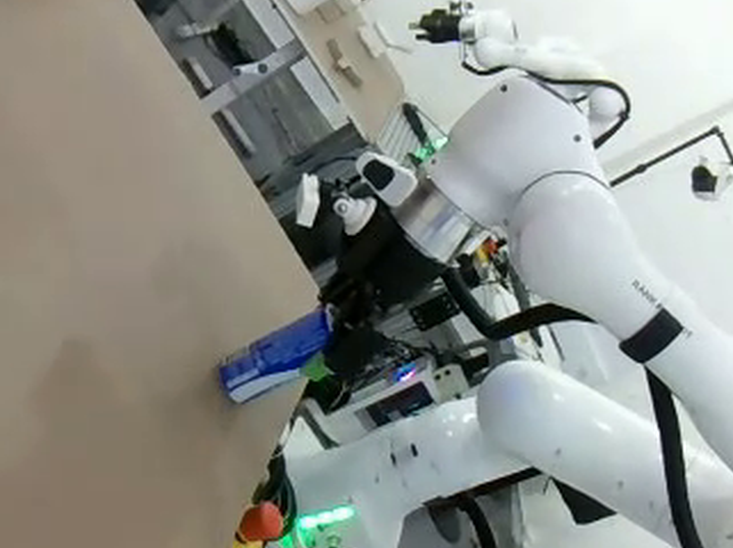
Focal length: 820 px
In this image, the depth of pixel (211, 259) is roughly 88.3 centimeters.
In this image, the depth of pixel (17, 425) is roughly 51.4 centimeters.
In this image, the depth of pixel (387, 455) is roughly 100.0 centimeters.
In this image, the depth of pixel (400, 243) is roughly 70.6 centimeters.
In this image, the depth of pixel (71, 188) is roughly 70.0 centimeters.
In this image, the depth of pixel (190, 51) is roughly 380.5 centimeters.
